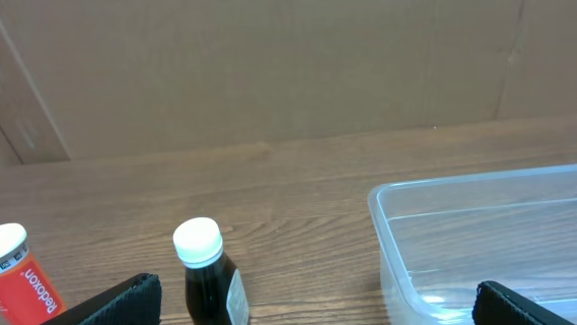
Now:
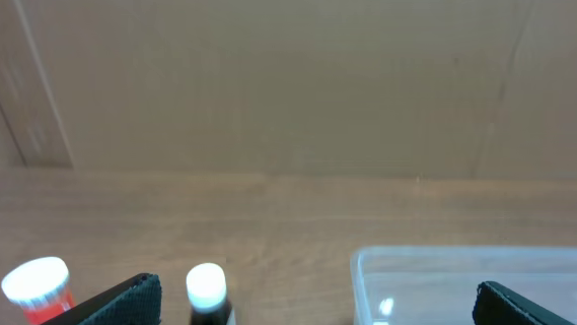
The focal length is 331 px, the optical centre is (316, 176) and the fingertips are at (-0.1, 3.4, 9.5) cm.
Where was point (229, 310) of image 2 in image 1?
[230, 269]
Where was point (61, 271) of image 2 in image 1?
[17, 235]
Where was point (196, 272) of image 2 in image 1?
[185, 228]
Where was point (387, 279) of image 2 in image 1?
[415, 218]
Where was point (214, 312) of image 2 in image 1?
[210, 270]
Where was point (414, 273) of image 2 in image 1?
[445, 207]
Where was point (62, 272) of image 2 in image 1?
[17, 236]
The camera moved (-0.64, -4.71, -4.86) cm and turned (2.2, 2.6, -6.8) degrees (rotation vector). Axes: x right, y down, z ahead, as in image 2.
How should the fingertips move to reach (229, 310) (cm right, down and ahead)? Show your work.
In image 1: (230, 269)
Lens distortion: small
Without the rotation = (230, 269) rotated by (-2.2, -2.6, 6.8) degrees = (201, 272)
Shift in y = 272 − 310 = -38 px
Pixels from centre = 272 − 176 = 96 px
Depth = (focal length × move down − pixels from centre × move ahead) ÷ shift = (331 × (-4.71) − 96 × (-4.86)) ÷ (-38) = (-1559.01 − (-466.56)) ÷ (-38) = -1092.45 ÷ (-38) = 28.7 cm
Right of the camera = (x − centre x) × depth ÷ focal length = (229 − 316) × 28.7 ÷ 331 = -7.5 cm
Down from the camera = (y − centre y) × depth ÷ focal length = (310 − 176) × 28.7 ÷ 331 = 11.6 cm
Offset = (right, down, depth) − fingertips = (-7.5, 11.6, 28.7) − (-0.1, 3.4, 9.5) = (-7.4, 8.2, 19.2) cm
Between the fingers? no
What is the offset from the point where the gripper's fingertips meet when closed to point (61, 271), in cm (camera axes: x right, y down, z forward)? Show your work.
In image 1: (17, 235)
Lens distortion: small
Without the rotation = (17, 235) rotated by (-2.2, -2.6, 6.8) degrees = (-19, 212)
Shift in x = -19 − 61 = -80 px
Pixels from centre = -19 − 316 = -335 px
Depth = (focal length × move right − pixels from centre × move ahead) ÷ shift = (331 × (-0.64) − (-335) × (-4.86)) ÷ (-80) = (-211.84 − 1628.1) ÷ (-80) = -1839.94 ÷ (-80) = 23.0 cm
Right of the camera ≈ -18.0 cm
Down from the camera ≈ 6.7 cm
Offset = (right, down, depth) − fingertips = (-18.0, 6.7, 23.0) − (-0.1, 3.4, 9.5) = (-17.9, 3.3, 13.5) cm
Between the fingers? no
